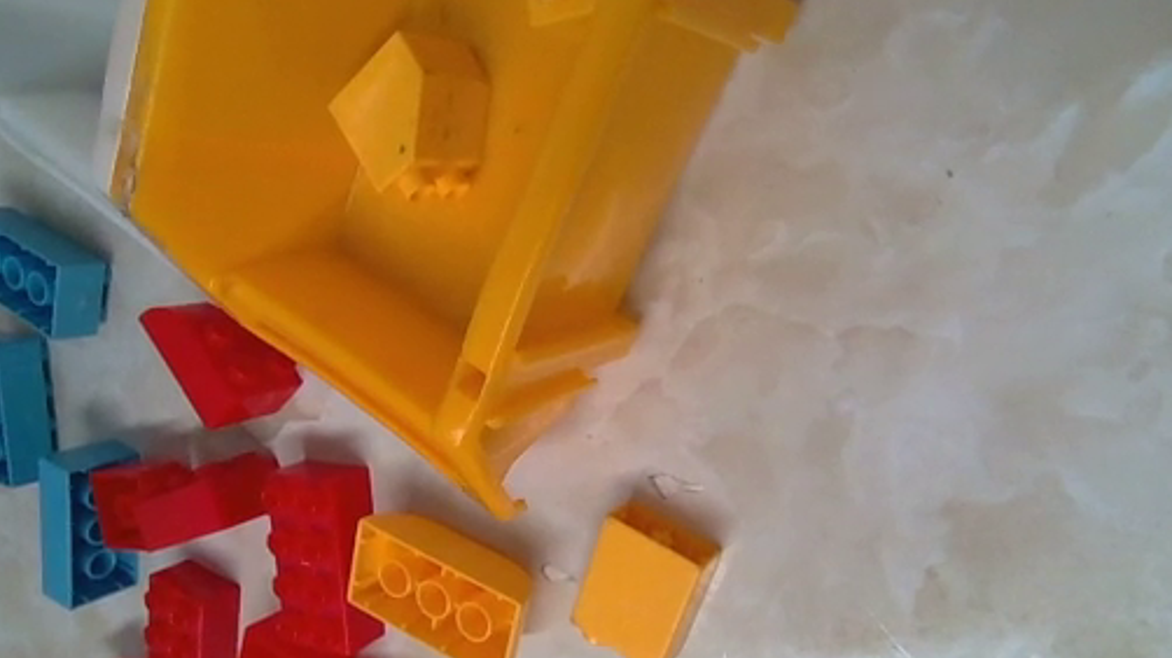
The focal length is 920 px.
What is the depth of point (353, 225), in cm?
29.5
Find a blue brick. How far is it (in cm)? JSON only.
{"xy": [29, 267], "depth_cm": 35.8}
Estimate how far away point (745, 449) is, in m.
0.25
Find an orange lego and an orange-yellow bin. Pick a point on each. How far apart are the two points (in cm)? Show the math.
Orange lego: pixel (652, 563), depth: about 25.4 cm
Orange-yellow bin: pixel (423, 318), depth: about 28.4 cm
Gap in the image plane: about 9.9 cm
Depth gap = 28.4 - 25.4 = 3.0 cm
Distance = sqrt(gap in the image plane^2 + depth gap^2) = sqrt(9.9^2 + 3.0^2) = 10.3 cm
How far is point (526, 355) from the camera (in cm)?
19.5
